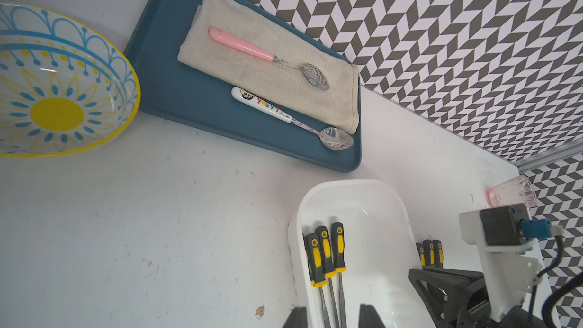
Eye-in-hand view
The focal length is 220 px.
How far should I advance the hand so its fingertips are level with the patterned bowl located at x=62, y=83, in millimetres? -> Depth-wise, along the approach, the patterned bowl located at x=62, y=83 lies in front of the fingers by 177 mm.
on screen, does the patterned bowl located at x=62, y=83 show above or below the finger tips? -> In the photo, the patterned bowl located at x=62, y=83 is above the finger tips.
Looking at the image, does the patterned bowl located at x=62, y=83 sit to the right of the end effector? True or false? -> False.
